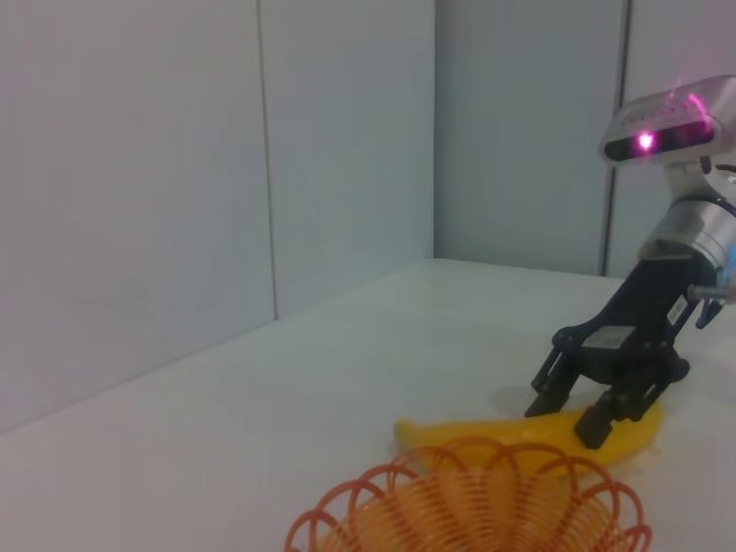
Is the separation between the point at <359, 247> and the camera under 1000 mm? Reply YES or NO. -> YES
What depth would a depth sensor at the camera report for the point at <516, 404>? -> about 528 mm
Tell me the distance between the camera and the point at <649, 461>. -> about 445 mm
please estimate depth for the point at <485, 67> -> about 908 mm
If you measured straight from the point at <649, 461> to the point at <421, 467> with a ruler, what would you get? -> about 166 mm
whats closer to the camera the point at <421, 467> or the point at <708, 343> -> the point at <421, 467>
what depth is the point at <243, 231> at -> about 664 mm
The point at <485, 67> and the point at <708, 343>: distance? -> about 451 mm
